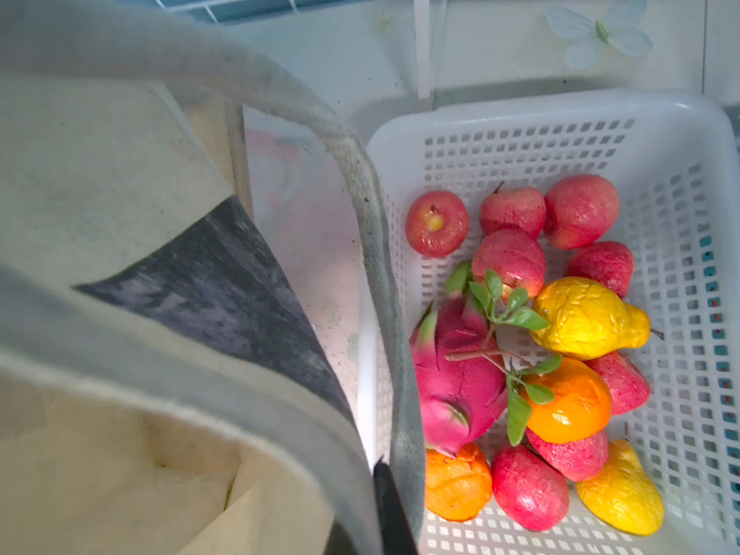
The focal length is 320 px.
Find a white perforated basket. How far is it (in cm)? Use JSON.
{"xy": [656, 140], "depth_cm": 25.6}
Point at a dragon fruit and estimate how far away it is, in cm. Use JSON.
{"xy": [460, 387], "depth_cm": 23.8}
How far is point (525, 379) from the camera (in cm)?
23.7
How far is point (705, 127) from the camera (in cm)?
23.2
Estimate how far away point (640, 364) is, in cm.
27.8
